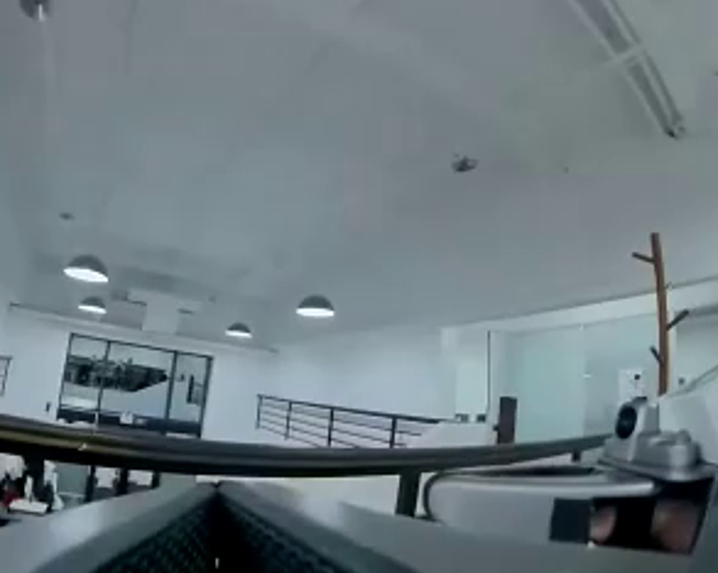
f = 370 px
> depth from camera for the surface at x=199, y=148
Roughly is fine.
3.6 m.
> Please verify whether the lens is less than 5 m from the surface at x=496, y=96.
Yes.
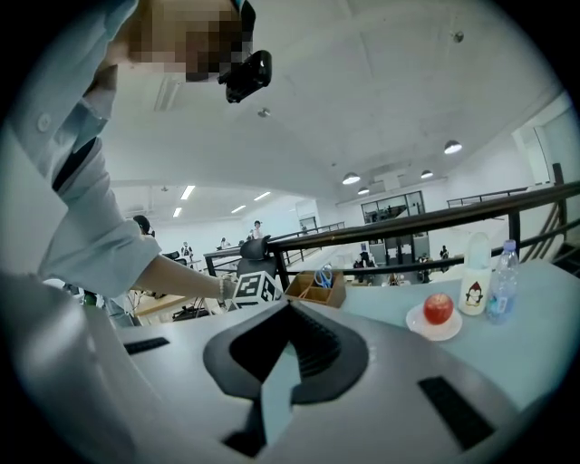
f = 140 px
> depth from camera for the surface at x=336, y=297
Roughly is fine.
0.4 m.
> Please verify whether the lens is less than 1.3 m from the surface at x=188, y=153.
No.
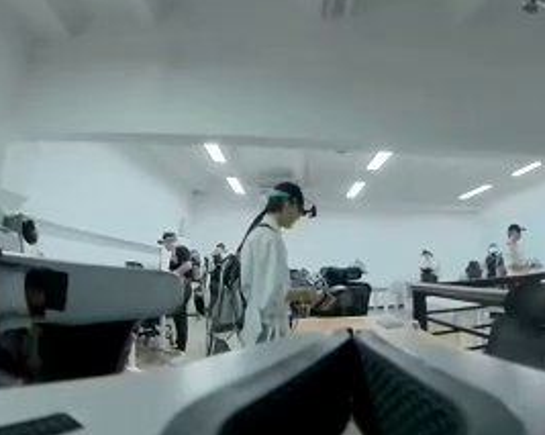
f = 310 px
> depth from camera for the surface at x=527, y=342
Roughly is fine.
0.8 m.
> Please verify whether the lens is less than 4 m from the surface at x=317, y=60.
Yes.
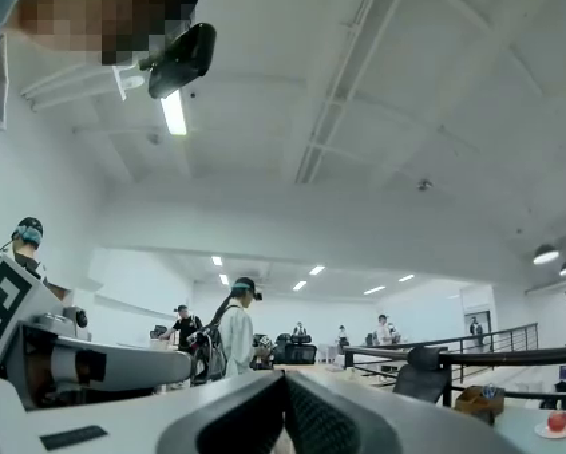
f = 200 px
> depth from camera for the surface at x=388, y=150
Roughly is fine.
2.8 m.
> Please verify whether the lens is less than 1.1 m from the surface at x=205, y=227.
No.
